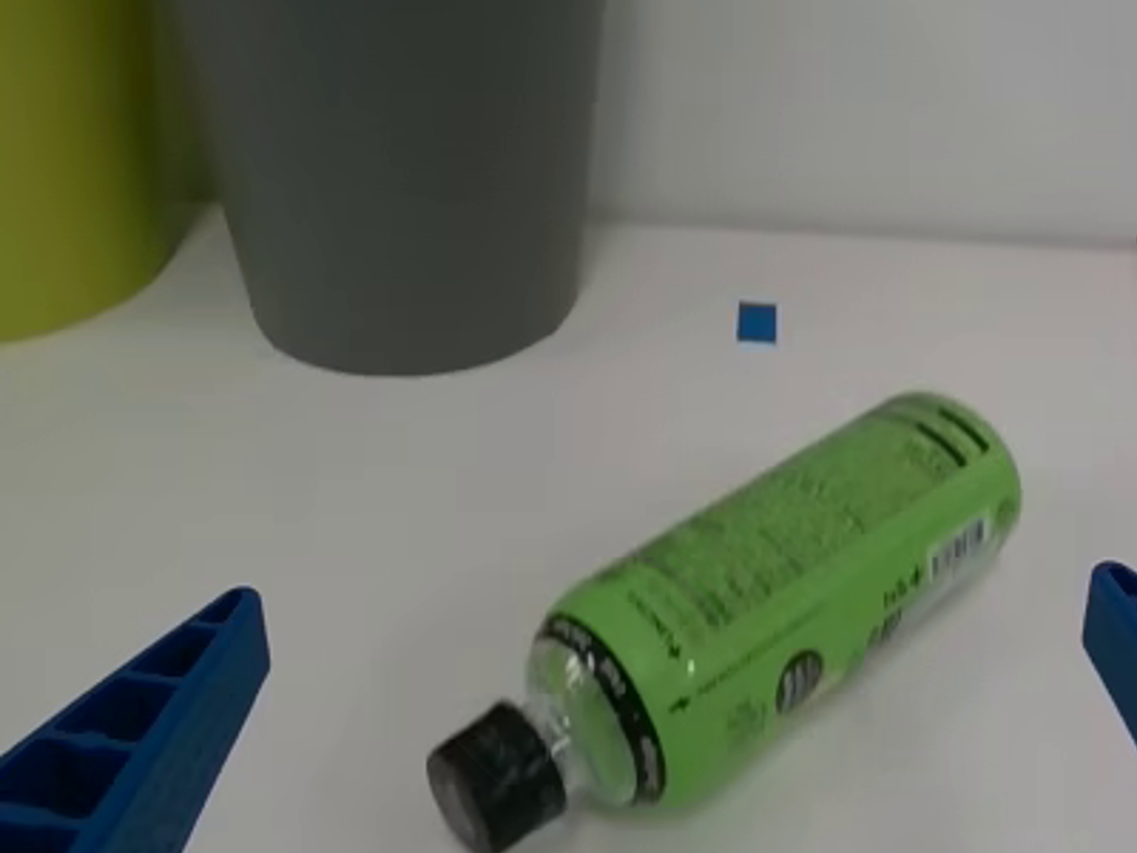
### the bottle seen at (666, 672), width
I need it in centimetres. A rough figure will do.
6 centimetres

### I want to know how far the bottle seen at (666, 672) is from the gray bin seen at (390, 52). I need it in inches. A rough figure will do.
10 inches

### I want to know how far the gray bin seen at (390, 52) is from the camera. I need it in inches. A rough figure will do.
16 inches

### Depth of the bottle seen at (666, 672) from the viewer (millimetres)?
280 millimetres

